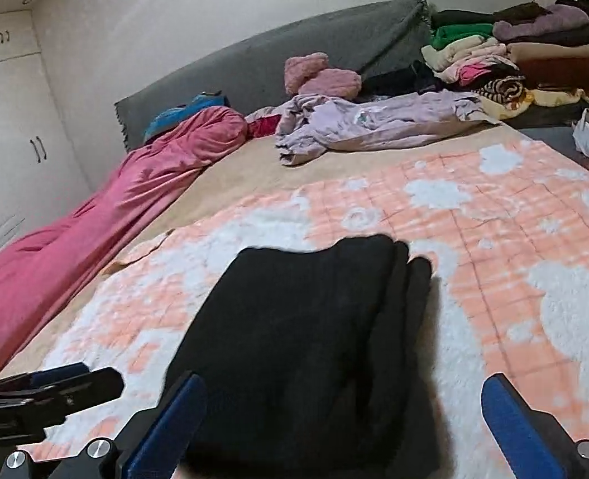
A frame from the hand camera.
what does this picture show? a folded black garment on a peach and white bedspread, with other clothes and fabrics piled towards the back of the bed.
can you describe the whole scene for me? a folded black garment lies on a bed covered with a peach and white patterned sheet, with parts of a gripper showing at the bottom edges. behind it are a long pink cloth, a crumpled pale lavender cloth and a fuzzy pink item near a grey headboard. a pile of clothes in many colours is stacked at the back right, and there's a white cupboard on the left.
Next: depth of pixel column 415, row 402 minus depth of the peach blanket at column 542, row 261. Around -11.1 cm
